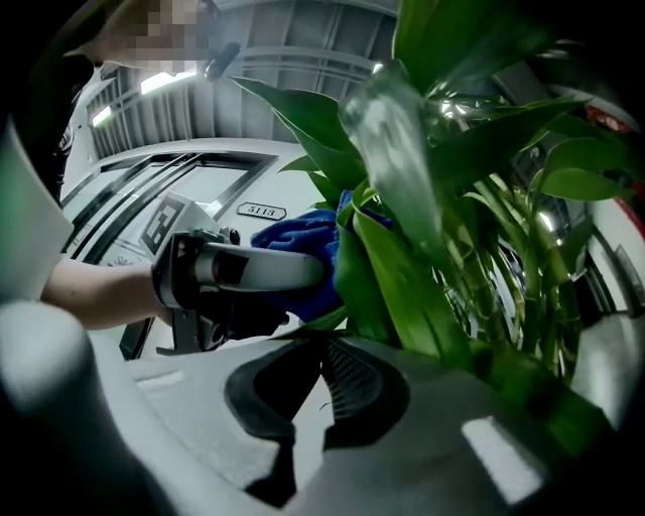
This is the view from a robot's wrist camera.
Is pixel column 226, row 196 less than 50 in away from where the picture was taken?
(A) Yes
(B) No
Answer: A
What's the spatial distance between pixel column 294, row 164 and pixel column 203, row 175?
(A) 52.1 in
(B) 92.7 in
Answer: A
Find the distance between pixel column 332, row 259 and the camera.
(A) 2.0 in
(B) 1.0 in
(C) 4.1 in
Answer: C
Does the camera see pixel column 302, row 269 from a shorter distance than pixel column 212, row 153?
(A) Yes
(B) No
Answer: A
Who is nearer to the camera, pixel column 294, row 164 or pixel column 209, row 144?
(A) pixel column 294, row 164
(B) pixel column 209, row 144
Answer: A
Pixel column 203, row 175 — depth?
(A) 17.8 in
(B) 8.2 in
(C) 84.7 in
(D) 38.9 in
Answer: D
Any idea how far pixel column 332, row 259 is from pixel column 226, row 196?
(A) 17.5 in
(B) 36.4 in
Answer: B
